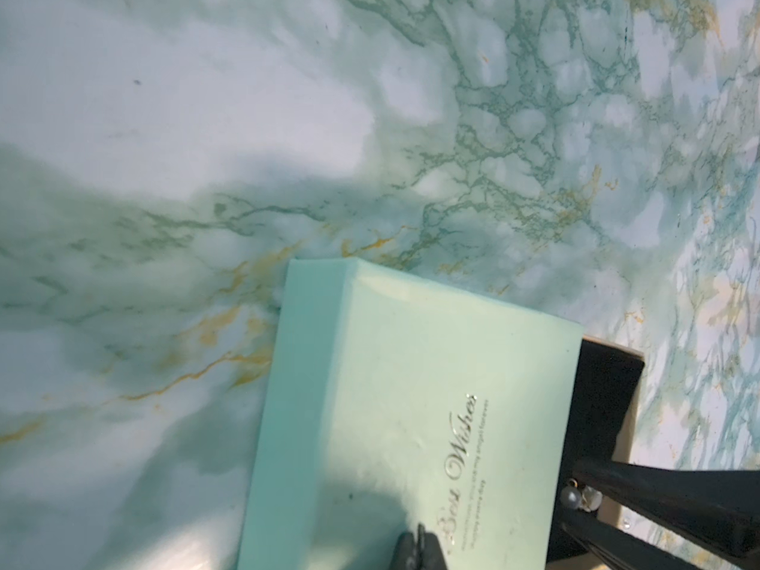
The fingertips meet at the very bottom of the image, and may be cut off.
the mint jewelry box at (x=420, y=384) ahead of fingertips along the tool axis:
2 cm.
